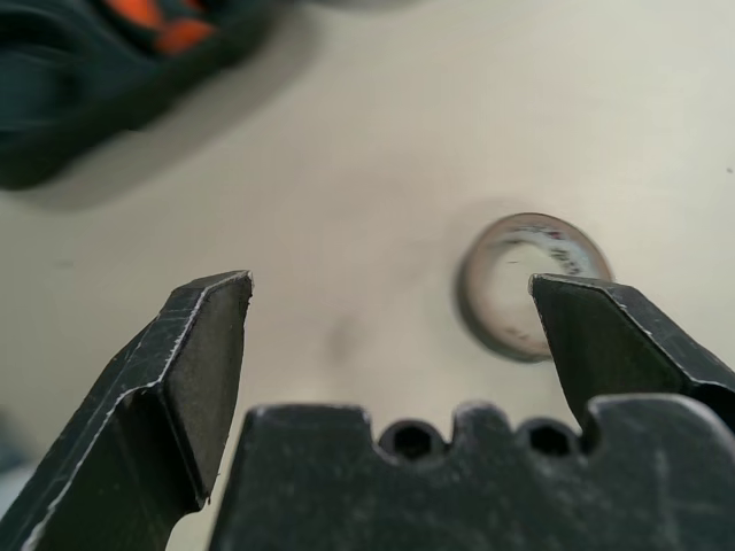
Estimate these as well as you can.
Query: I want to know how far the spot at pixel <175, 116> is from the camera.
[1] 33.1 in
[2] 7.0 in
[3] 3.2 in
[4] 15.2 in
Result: 2
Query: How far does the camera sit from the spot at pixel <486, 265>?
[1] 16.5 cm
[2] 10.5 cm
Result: 1
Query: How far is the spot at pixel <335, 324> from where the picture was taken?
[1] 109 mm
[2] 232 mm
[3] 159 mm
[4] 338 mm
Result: 3
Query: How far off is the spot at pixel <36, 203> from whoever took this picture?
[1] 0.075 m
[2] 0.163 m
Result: 2
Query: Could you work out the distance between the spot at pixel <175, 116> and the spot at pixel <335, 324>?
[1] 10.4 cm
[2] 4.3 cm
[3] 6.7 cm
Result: 1
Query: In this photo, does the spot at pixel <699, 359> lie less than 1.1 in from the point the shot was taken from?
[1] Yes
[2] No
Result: 2
